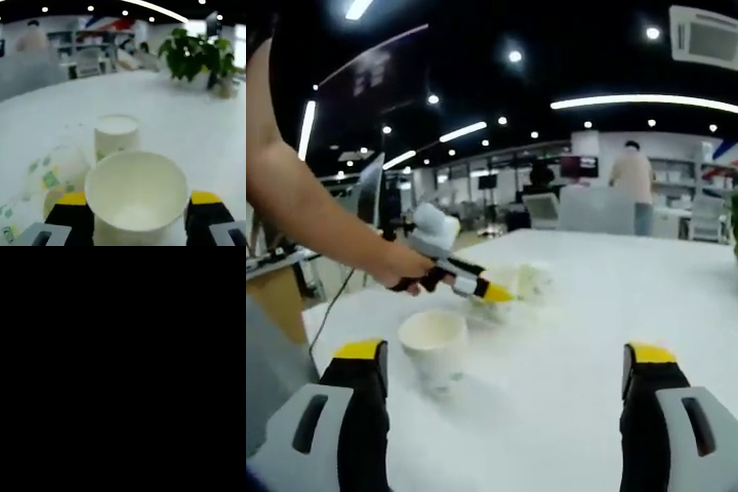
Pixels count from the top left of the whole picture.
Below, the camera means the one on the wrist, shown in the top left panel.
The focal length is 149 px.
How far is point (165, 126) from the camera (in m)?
0.346
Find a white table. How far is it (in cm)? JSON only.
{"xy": [231, 124], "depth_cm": 36.5}
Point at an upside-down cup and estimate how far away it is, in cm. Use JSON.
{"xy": [117, 135], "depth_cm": 15.0}
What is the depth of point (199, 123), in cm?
36.3
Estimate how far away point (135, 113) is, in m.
0.405
